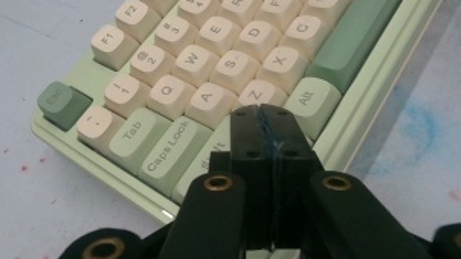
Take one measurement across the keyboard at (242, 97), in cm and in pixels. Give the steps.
Physical size ≈ 15.4 cm
Edges: (40, 97), (386, 97)
Size in pixels = 386 - 40 = 346 px
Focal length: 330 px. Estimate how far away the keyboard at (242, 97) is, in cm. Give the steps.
Distance from the camera = focal length · physical size / size in pixels = 330 · 15.4 / 346 = 14.7 cm
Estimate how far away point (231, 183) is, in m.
0.079
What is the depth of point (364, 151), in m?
0.141
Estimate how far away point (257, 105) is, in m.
0.120
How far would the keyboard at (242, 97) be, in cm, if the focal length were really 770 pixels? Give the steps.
Distance from the camera = focal length · physical size / size in pixels = 770 · 15.4 / 346 = 34.3 cm
